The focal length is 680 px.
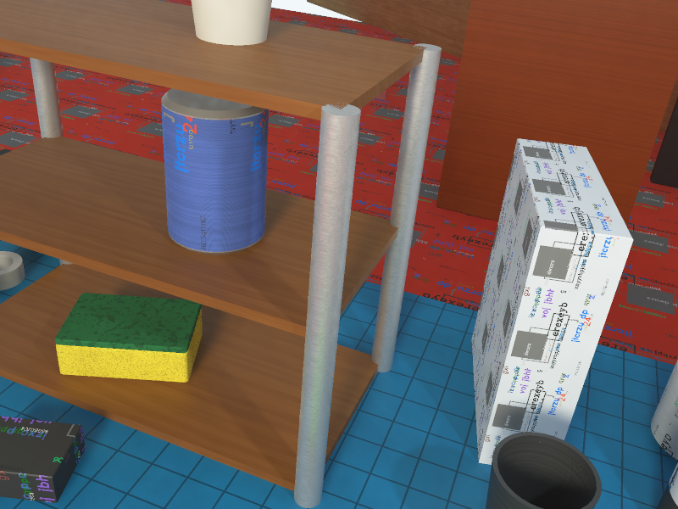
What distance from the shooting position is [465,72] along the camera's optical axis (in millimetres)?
2134

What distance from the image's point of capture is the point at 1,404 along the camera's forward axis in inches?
22.09

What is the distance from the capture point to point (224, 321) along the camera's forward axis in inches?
26.38

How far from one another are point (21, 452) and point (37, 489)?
0.030 m

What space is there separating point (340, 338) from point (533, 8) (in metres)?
1.636

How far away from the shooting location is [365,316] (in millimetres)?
712

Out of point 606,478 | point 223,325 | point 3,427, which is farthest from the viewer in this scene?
point 223,325

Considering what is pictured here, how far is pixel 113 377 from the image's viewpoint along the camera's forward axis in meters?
0.584

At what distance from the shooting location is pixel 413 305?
73.7cm

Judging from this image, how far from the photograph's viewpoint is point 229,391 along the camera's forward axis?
58.5 cm

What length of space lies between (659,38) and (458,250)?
82.6 cm

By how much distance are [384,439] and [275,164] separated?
2.113 meters

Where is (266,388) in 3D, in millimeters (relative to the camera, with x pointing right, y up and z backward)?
(-64, -117, -592)

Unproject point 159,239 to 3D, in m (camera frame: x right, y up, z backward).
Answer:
(-0.136, 0.011, -0.511)

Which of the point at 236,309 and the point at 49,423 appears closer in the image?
the point at 236,309

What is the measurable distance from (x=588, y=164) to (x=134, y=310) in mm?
410

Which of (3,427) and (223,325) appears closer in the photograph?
(3,427)

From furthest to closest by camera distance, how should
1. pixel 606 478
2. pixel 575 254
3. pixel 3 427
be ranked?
pixel 606 478, pixel 3 427, pixel 575 254

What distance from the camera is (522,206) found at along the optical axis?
513mm

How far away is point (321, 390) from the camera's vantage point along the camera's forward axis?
1.444ft

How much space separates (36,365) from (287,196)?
0.266 m

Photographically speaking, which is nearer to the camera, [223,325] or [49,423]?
[49,423]

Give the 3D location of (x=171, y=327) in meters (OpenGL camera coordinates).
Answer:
(-0.147, -0.064, -0.591)
